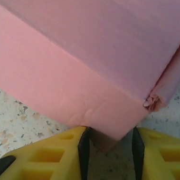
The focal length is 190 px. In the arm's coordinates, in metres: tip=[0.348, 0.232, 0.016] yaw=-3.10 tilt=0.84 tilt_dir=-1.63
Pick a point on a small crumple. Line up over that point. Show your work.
Small crumple: pixel (154, 101)
Going straight down, the gripper lands at: (111, 137)
Offset right in the picture ≈ 0.011 m
Offset up in the picture ≈ 0.012 m
Picture right, in the arm's axes = (cos(yaw), sin(yaw)) = (cos(-3.10), sin(-3.10)) = (-0.999, -0.042)
Picture up, in the arm's axes = (-sin(yaw), cos(yaw)) = (0.042, -0.999)
Move = offset right × picture right + offset up × picture up = 0.011 × (-0.999, -0.042) + 0.012 × (0.042, -0.999) = (-0.010, -0.012) m
Target = tip + move = (0.348, 0.232) + (-0.010, -0.012) = (0.338, 0.220) m
Length of the move = √((-0.010)² + (-0.012)²) = 0.016 m
Lined up already (within 0.02 m)? 0.016 < 0.02, so yes
